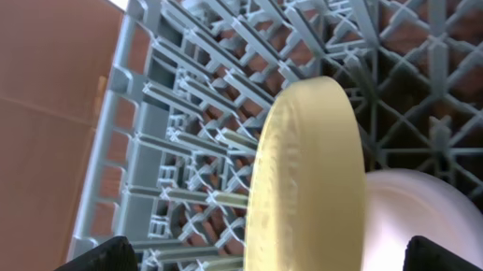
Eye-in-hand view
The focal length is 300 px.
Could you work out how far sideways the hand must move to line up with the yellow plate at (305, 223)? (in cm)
The lateral offset of the yellow plate at (305, 223) from the gripper fingertips is 1.7cm to the right.
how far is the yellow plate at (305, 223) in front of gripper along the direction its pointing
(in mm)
Ignoring sideways offset, the yellow plate at (305, 223) is ahead of the fingertips along the approach axis by 27mm.
